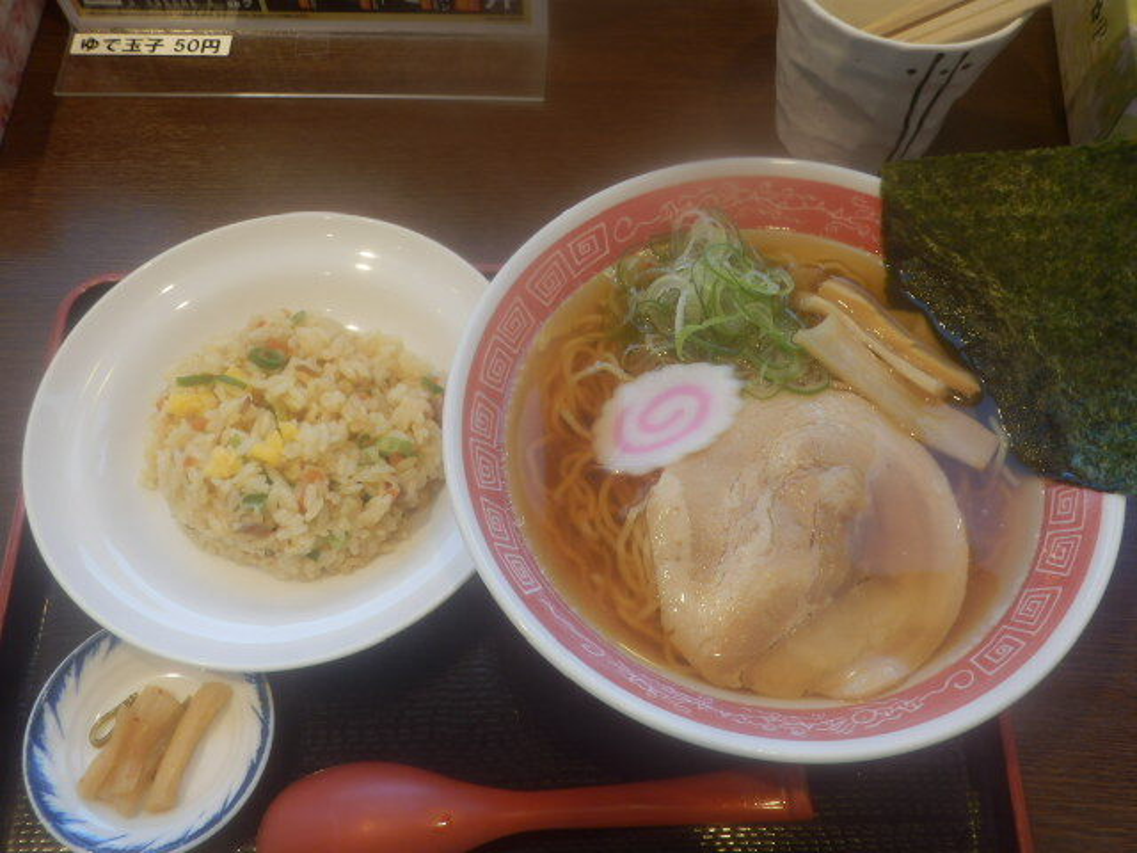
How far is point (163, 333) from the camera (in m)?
0.442
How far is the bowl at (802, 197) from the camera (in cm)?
42.6
